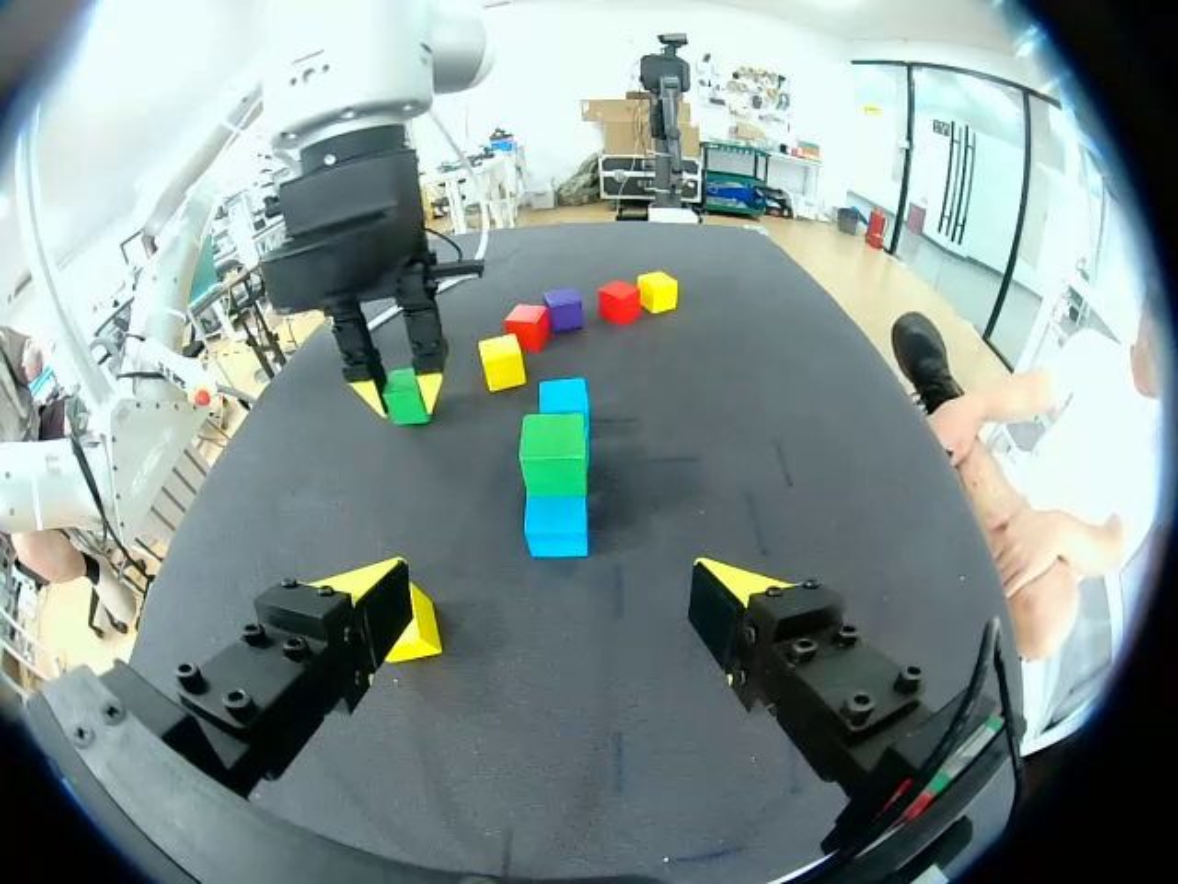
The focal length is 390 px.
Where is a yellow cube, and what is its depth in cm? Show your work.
Location: (501, 354)
Endpoints: (497, 338), (508, 387)
Apparent span = √((508 - 497)² + (387 - 338)²) = 50 px
Actual span ≈ 3.9 cm
Depth = focal length × actual span / apparent span = 390 × 3.9 / 50 = 30.4 cm
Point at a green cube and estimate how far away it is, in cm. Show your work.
Location: (554, 455)
Endpoints: (553, 415), (553, 496)
Apparent span = 496 - 415 = 81 px
Actual span ≈ 3.9 cm
Depth = focal length × actual span / apparent span = 390 × 3.9 / 81 = 18.8 cm
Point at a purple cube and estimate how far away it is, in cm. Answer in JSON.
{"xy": [562, 302], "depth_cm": 33.9}
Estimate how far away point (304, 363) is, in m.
0.374
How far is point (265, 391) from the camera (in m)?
0.347
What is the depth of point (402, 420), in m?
0.272
